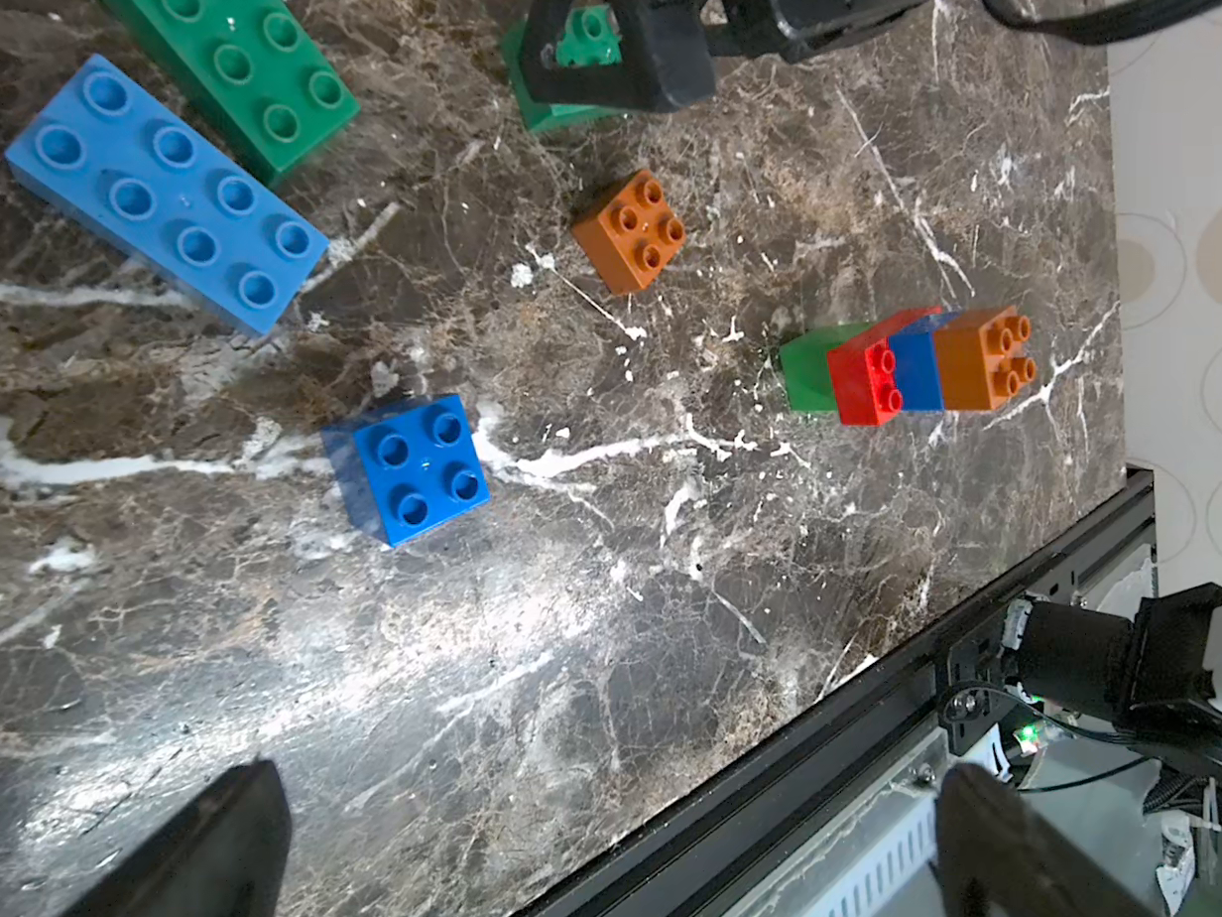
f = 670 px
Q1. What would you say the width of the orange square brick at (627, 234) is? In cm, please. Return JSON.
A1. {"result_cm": 3.6}

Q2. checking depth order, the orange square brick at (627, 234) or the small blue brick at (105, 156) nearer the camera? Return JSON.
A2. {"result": "small blue brick"}

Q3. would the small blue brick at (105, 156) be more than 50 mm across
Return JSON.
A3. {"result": false}

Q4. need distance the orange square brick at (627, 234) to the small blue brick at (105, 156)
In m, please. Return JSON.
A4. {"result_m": 0.158}

